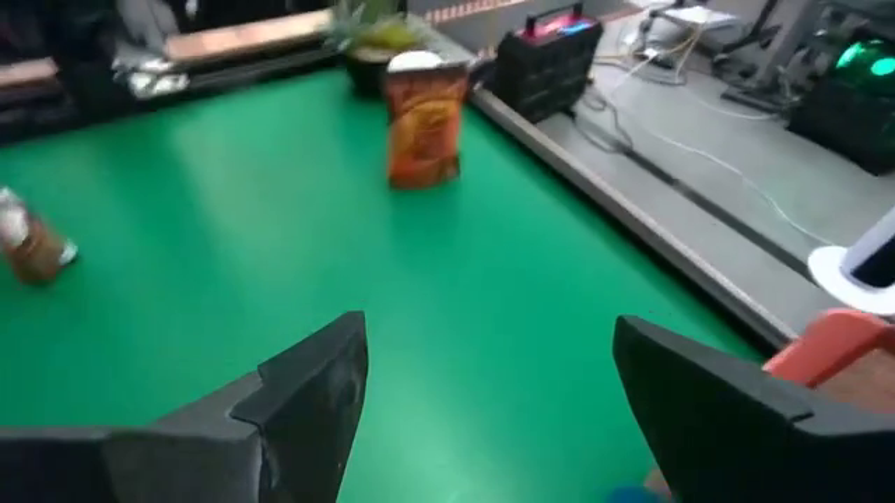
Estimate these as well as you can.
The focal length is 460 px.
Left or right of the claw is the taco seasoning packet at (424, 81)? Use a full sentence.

Relative to the end effector, the taco seasoning packet at (424, 81) falls on the left.

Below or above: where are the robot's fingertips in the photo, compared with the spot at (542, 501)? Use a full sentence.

The robot's fingertips appear above the spot at (542, 501) in the photo.

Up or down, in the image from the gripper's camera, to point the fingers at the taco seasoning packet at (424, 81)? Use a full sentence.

In the wrist camera image, pointing straight at the taco seasoning packet at (424, 81) requires the gripper to move up.

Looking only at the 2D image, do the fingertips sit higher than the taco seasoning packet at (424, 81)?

No.

